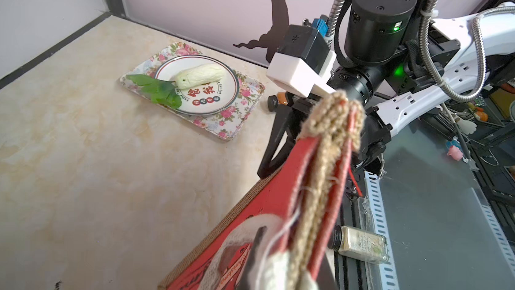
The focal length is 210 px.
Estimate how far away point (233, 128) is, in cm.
49.6
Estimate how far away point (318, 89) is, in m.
0.181
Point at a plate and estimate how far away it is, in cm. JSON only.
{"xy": [205, 99], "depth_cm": 51.6}
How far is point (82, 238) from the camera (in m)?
0.308
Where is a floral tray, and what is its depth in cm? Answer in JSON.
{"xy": [223, 124], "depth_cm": 49.7}
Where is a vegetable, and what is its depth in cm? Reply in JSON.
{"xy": [209, 72], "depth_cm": 51.9}
